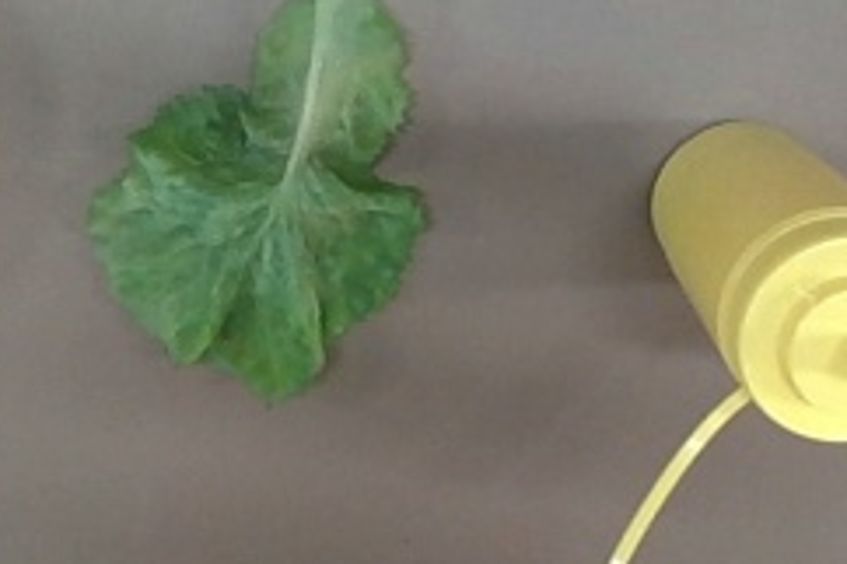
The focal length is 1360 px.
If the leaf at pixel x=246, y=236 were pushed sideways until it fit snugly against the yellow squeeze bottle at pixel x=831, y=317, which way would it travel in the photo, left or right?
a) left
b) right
b

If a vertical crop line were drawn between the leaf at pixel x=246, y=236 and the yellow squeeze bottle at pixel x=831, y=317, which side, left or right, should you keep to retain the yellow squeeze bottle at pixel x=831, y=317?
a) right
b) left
a

